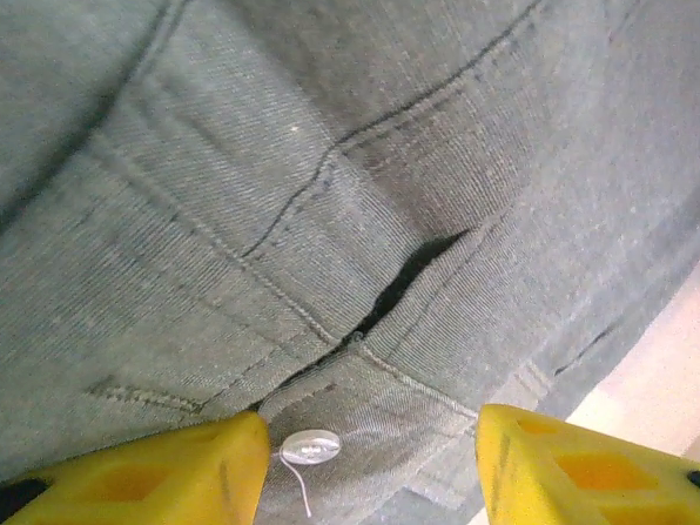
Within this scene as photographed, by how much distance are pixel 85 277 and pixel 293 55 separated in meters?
0.037

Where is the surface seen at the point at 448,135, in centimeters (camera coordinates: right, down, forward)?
(1.5, -2.0, 7.1)

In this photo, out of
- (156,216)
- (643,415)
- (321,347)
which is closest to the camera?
(156,216)

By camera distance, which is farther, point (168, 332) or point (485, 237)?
point (485, 237)

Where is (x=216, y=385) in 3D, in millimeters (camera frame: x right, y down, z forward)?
(-22, 20, 76)

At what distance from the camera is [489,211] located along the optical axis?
0.087 m

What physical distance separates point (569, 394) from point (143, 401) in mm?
158

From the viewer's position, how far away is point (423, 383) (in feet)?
0.325

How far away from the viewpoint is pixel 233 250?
0.207 feet

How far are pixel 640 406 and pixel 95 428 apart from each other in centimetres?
32.8

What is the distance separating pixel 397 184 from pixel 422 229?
0.037ft

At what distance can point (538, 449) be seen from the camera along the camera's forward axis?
0.233ft

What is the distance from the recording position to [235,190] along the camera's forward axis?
60 millimetres

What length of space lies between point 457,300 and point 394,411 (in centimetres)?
2.8

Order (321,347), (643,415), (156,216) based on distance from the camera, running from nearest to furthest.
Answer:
(156,216) → (321,347) → (643,415)

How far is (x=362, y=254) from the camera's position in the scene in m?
0.074

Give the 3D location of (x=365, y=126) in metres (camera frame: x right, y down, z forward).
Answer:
(0.002, -0.020, 0.067)

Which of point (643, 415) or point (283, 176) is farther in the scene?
point (643, 415)

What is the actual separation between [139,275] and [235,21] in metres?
0.032

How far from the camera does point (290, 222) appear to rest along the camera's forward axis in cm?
6.6

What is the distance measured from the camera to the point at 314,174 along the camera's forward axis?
6.5 centimetres

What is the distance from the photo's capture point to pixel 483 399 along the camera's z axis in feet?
0.401

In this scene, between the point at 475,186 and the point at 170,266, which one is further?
the point at 475,186
